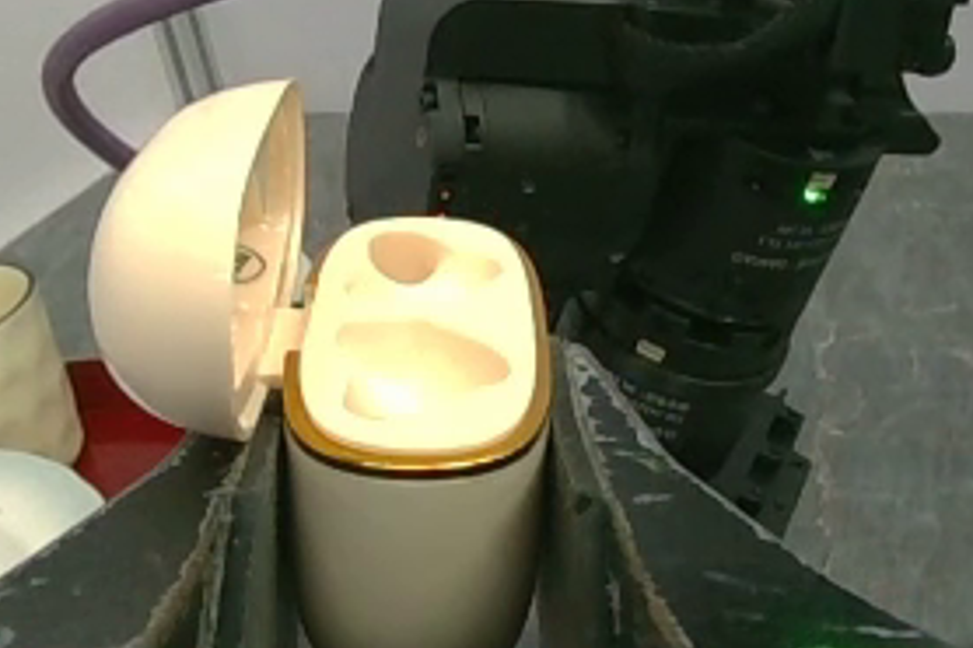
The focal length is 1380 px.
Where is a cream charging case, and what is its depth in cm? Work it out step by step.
Pixel: (411, 362)
Endpoints: (176, 120), (528, 600)
Size in the image = √((528 − 176)² + (600 − 120)²) = 595 px
Real size ≈ 5.1 cm
Distance from the camera = focal length × real size ÷ size in the image = 1380 × 5.1 ÷ 595 = 11.8 cm
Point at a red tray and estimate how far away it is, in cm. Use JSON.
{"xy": [124, 439], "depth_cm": 63.2}
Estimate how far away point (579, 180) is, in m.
0.292
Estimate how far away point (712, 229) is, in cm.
31.5
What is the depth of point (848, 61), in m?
0.285
